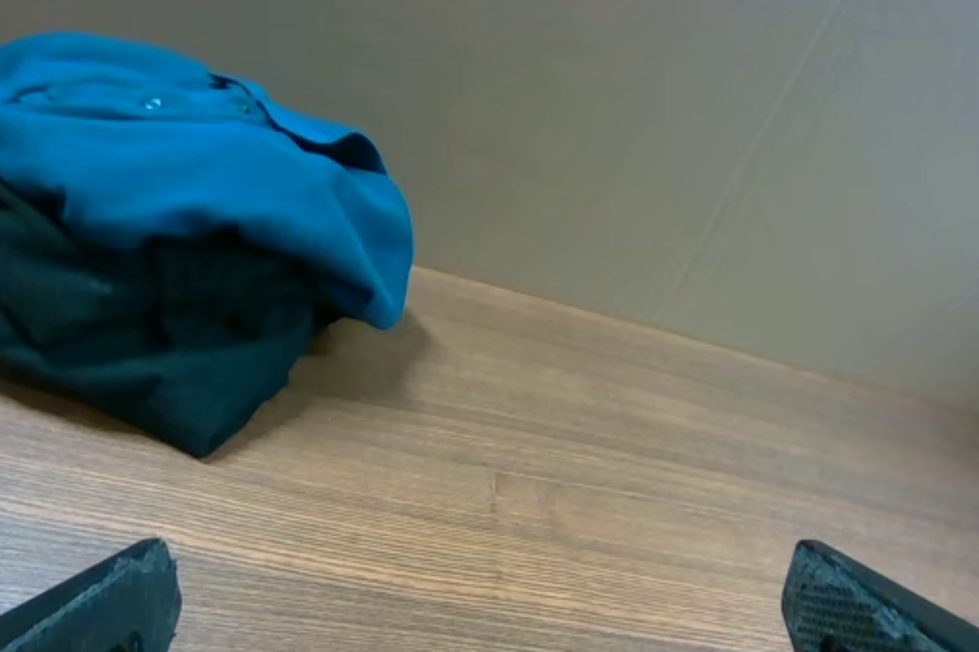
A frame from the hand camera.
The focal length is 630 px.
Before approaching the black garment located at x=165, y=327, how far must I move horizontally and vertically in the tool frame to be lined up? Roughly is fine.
left: 166 mm, down: 60 mm
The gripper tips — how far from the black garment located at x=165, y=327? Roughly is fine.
approximately 286 mm
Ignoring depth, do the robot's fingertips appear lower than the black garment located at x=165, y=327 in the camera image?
yes
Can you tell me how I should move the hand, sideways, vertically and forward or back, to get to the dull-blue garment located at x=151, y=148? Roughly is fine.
left: 172 mm, up: 25 mm, forward: 262 mm
